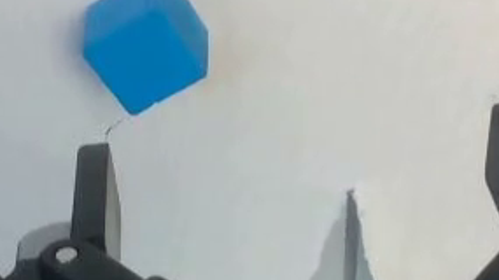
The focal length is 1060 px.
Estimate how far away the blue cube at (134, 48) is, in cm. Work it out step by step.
Actual span ~ 6.5 cm
Endpoints: (96, 72), (194, 11)
Span in the image = sqrt((194 - 96)**2 + (72 - 11)**2) = 115 px
Depth = focal length * actual span / span in the image = 1060 * 6.5 / 115 = 59.9 cm
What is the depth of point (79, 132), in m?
0.653
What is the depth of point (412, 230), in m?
0.692
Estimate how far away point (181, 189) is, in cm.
67.8
